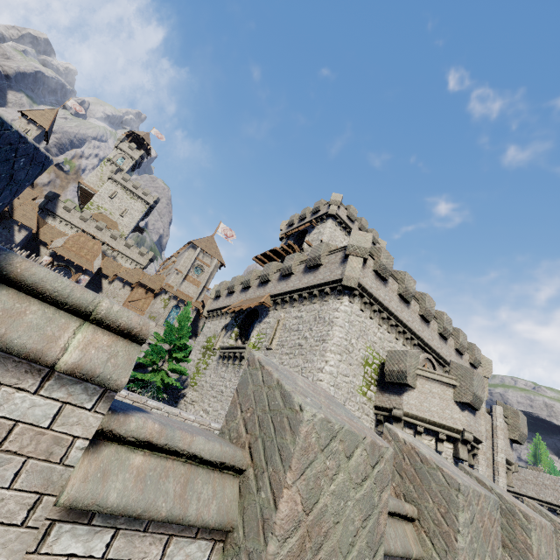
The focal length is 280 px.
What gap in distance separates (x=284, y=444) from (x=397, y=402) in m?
15.4

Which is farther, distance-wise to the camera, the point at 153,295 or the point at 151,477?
the point at 153,295

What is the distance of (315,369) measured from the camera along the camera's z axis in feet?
49.4

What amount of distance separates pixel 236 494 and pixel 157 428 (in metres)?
0.91

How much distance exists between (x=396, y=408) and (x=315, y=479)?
14.9 m

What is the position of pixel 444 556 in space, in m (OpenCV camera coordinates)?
(2.00, 3.36, 3.41)

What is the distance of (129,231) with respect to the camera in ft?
213

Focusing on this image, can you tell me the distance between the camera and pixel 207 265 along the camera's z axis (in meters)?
46.9

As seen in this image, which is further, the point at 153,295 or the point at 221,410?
the point at 153,295

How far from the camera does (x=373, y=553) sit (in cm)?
243

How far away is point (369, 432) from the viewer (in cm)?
293

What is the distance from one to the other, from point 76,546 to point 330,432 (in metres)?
1.82

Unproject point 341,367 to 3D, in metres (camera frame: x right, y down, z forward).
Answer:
(3.31, 4.67, 15.02)

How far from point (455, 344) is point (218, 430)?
23599mm

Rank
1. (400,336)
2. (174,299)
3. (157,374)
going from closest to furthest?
(400,336), (157,374), (174,299)

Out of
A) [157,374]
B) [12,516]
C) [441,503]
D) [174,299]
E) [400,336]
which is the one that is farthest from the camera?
[174,299]

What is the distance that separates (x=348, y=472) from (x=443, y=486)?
2364 mm

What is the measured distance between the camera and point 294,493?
2.06m

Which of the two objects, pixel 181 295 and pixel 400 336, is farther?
pixel 181 295

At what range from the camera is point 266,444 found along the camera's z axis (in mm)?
2414

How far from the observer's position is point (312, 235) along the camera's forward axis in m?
35.5

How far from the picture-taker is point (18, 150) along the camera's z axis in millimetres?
1877

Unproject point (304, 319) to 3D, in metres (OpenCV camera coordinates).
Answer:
(1.56, 2.59, 18.19)
